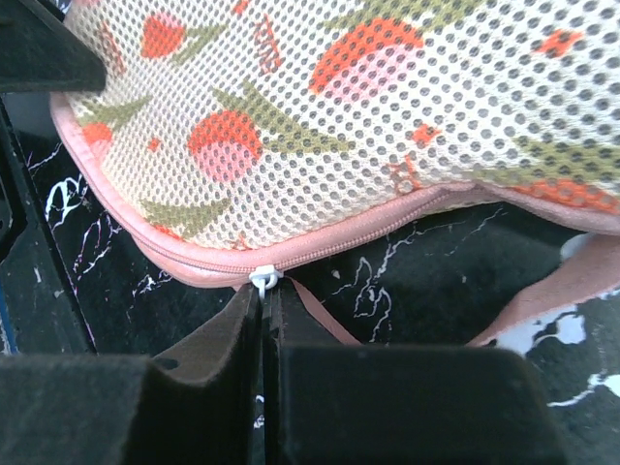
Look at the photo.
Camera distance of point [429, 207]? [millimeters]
114 mm
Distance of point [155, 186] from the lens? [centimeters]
14.4 cm
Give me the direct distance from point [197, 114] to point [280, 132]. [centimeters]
3.5 cm
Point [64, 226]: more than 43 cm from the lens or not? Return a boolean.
false
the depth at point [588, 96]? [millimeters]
90 mm
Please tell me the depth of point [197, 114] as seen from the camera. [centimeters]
13.8 cm
